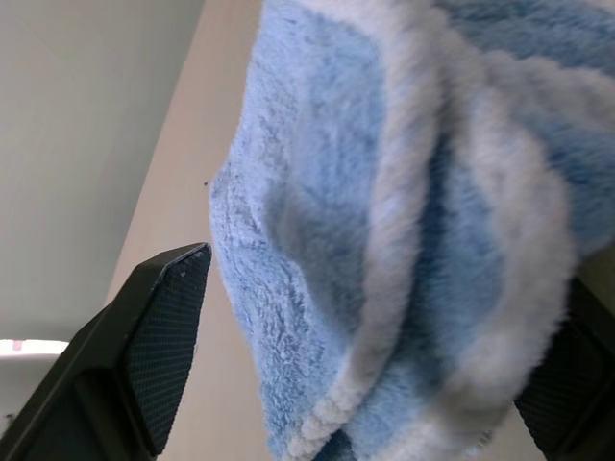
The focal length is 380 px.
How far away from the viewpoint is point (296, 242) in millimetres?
79

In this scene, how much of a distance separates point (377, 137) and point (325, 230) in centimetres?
1.9

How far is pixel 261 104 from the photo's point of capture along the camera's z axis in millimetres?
102

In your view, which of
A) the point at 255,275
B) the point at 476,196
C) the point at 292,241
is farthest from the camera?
the point at 255,275

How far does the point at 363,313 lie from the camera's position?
6.3 cm

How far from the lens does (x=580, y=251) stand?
6.2 cm

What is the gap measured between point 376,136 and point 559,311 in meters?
0.042

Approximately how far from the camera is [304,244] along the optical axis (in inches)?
3.00

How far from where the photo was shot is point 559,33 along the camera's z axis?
0.070 m

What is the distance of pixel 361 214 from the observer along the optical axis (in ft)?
0.213

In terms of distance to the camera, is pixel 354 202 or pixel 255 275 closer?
pixel 354 202

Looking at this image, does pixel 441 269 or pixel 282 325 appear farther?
pixel 282 325

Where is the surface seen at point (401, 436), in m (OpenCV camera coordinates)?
(0.018, 0.038, 0.069)

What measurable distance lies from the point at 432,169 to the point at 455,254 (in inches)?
0.56

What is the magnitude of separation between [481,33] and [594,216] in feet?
0.126

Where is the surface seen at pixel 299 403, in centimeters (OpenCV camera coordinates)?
(-0.1, 4.0, 8.6)

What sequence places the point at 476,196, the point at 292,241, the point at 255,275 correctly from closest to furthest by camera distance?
the point at 476,196 → the point at 292,241 → the point at 255,275

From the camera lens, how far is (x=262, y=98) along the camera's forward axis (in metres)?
0.101

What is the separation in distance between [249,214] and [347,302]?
5.4 centimetres

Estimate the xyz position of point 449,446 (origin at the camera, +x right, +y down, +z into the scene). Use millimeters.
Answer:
(25, 37, 64)

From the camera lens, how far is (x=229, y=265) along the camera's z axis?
0.403ft

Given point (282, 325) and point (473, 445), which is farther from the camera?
point (282, 325)

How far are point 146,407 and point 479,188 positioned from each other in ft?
0.216
